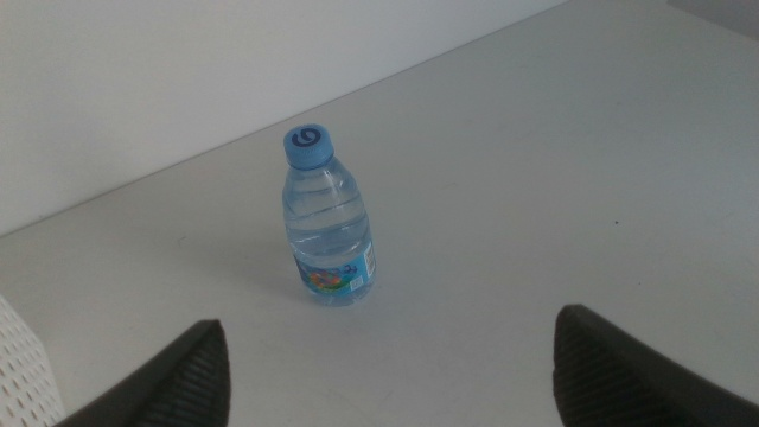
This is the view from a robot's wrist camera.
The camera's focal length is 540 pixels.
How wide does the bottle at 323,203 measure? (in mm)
59 millimetres or so.

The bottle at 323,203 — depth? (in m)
About 0.375 metres.

